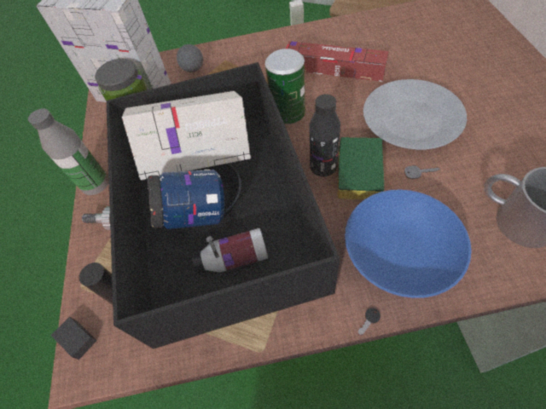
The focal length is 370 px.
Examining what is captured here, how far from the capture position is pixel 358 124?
69.1 cm

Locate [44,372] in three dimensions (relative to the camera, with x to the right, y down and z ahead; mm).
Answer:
(-872, 644, 1417)

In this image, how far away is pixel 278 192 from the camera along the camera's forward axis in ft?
2.036

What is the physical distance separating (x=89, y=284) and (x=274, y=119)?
0.359 meters

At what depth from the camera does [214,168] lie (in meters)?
0.629

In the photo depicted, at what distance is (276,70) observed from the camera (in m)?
0.609

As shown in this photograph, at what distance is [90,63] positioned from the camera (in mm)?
706

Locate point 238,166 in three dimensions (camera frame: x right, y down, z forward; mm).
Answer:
(-61, -67, 659)

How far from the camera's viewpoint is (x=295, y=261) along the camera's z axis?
21.70 inches

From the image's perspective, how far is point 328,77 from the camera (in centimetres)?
77.1

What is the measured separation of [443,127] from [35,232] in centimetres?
184.2

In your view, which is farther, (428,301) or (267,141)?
(267,141)

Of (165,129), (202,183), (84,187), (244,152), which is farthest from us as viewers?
(84,187)

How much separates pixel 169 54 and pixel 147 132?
42.3 centimetres

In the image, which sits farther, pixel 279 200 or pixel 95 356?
pixel 279 200

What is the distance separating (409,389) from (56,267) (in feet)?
5.009

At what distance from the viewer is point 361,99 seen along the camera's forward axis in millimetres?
727
